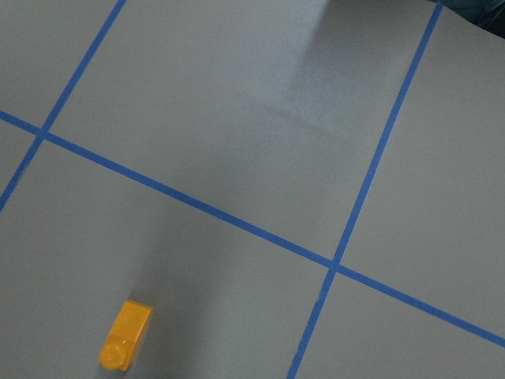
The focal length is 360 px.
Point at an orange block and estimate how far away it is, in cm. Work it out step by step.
Pixel: (129, 328)
Edge pixels: (110, 329), (139, 342)
Size in pixels = √((139 − 110)² + (342 − 329)²) = 32 px
True size ≈ 3.4 cm
Depth = focal length × true size / size in pixels = 360 × 3.4 / 32 = 38.2 cm
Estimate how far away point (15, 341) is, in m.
0.41
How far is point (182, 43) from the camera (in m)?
0.49
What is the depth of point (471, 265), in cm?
47.0
